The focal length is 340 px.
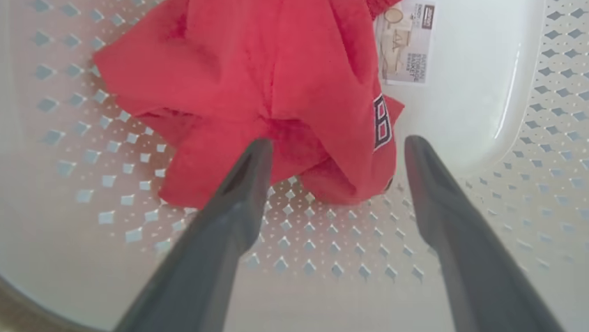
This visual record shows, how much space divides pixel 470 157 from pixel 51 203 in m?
0.25

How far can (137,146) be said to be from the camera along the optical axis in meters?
0.19

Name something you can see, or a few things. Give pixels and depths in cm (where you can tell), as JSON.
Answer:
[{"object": "paper label", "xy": [405, 42], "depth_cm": 23.4}, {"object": "garment", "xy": [279, 46]}]

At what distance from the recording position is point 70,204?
0.490ft

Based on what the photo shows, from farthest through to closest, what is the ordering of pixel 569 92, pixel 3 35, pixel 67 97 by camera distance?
1. pixel 569 92
2. pixel 67 97
3. pixel 3 35

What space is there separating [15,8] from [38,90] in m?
0.03

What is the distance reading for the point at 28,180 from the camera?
0.14 meters

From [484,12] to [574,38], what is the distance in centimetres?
6.2

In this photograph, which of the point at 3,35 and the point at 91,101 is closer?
the point at 3,35

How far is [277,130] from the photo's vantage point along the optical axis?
0.19 m

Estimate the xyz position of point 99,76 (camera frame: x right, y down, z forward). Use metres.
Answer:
(-0.093, -0.043, 0.174)

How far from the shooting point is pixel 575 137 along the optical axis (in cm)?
19.6

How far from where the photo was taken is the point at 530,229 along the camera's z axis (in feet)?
0.64

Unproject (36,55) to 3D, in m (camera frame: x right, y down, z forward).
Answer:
(-0.101, -0.044, 0.144)

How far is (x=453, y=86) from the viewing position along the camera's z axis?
0.787ft

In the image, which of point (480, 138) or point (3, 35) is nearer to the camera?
point (3, 35)

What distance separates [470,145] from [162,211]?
21.5 centimetres

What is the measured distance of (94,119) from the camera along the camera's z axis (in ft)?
0.56
